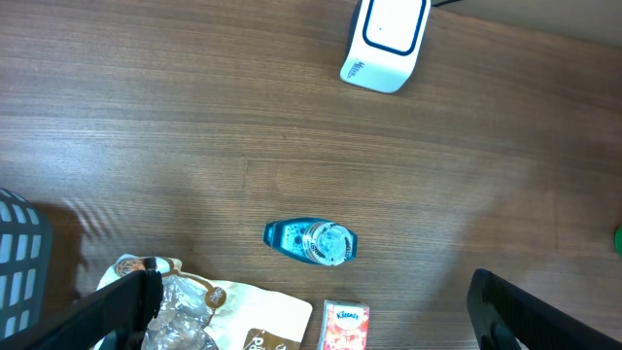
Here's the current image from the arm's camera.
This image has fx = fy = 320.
1. Say the depth of the spot at pixel (429, 114).
A. 47.4 centimetres B. 28.1 centimetres C. 79.9 centimetres
A. 47.4 centimetres
2. The spot at pixel (429, 114) from the spot at pixel (601, 212), distance?
A. 16.6 centimetres B. 33.9 centimetres
B. 33.9 centimetres
3. Let me know whether the spot at pixel (289, 124) is farther from the camera than 80 centimetres.
A. Yes B. No
B. No
4. What is the distance between the camera and the spot at pixel (364, 287)?
A. 66.1 centimetres B. 24.9 centimetres C. 15.3 centimetres D. 40.6 centimetres
D. 40.6 centimetres
5. Who's closer to the camera, the spot at pixel (161, 316) or the spot at pixel (581, 192)?
A. the spot at pixel (161, 316) B. the spot at pixel (581, 192)
A. the spot at pixel (161, 316)
6. Could you work out the distance between the spot at pixel (161, 316) and the spot at pixel (364, 287)?
A. 23.9 centimetres B. 11.5 centimetres
A. 23.9 centimetres
7. How far does the spot at pixel (161, 169) lie from the point of view of this shot?
A. 74.9 centimetres B. 37.8 centimetres
B. 37.8 centimetres
